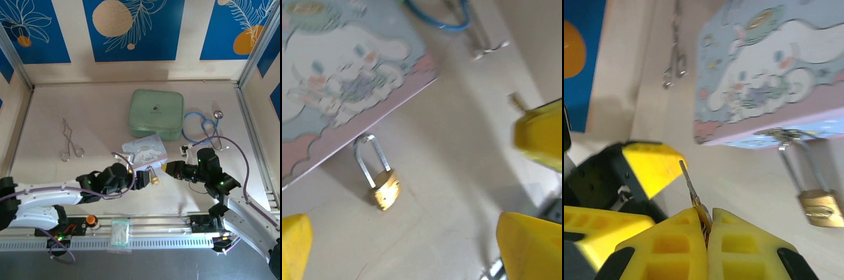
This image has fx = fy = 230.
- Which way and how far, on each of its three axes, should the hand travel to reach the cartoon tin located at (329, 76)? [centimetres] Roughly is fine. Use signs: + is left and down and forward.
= (4, -5, 7)
